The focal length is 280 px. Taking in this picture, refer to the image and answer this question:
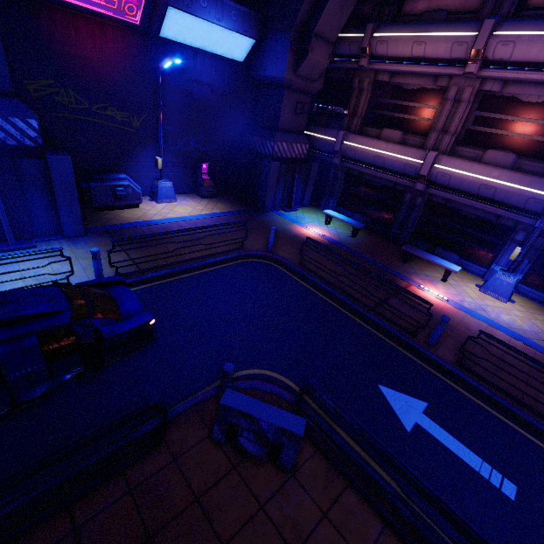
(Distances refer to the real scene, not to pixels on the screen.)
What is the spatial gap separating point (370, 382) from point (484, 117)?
1266 cm

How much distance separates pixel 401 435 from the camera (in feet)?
19.2

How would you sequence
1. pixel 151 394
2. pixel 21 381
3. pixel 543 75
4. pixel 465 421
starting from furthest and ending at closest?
pixel 543 75 → pixel 465 421 → pixel 151 394 → pixel 21 381

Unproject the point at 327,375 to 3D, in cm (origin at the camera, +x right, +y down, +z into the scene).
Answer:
(138, 257, 691)

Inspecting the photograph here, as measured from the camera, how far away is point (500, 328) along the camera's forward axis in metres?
9.75

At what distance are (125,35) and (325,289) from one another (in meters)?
12.9

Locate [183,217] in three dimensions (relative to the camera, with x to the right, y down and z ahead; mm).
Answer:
(-4211, -2594, 13338)

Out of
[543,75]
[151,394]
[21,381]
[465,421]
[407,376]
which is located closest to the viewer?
[21,381]

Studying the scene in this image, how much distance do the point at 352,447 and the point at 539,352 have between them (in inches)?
309

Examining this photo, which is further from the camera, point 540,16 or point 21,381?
point 540,16

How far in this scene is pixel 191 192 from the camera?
16.7 m

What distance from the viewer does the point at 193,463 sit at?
4597mm

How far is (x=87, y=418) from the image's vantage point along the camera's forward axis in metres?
5.10

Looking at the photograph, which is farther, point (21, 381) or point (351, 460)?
point (351, 460)

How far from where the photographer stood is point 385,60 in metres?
13.6

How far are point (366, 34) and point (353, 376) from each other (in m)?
15.6

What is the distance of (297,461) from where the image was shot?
4906 mm

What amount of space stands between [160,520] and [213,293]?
5.81 metres

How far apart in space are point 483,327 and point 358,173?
10.7 m

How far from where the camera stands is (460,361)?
769cm

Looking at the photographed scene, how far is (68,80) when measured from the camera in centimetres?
1089

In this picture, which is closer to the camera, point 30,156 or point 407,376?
point 407,376

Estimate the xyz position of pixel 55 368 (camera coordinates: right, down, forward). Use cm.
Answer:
(-370, 165, 479)
